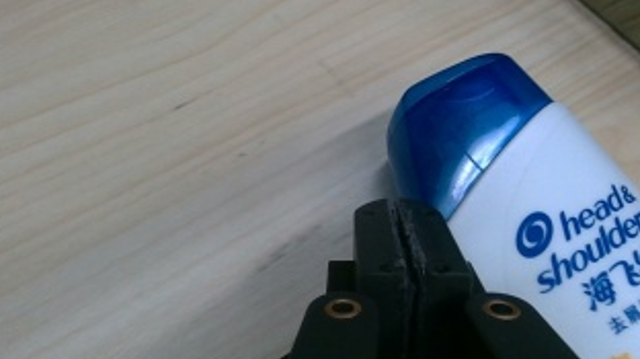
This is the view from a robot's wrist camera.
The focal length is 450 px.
Question: how long is the blue cap near (464, 109)
Answer: 0.039 metres

Question: What's the range from the camera to the bottle near (567, 243)?
Answer: 0.107 metres

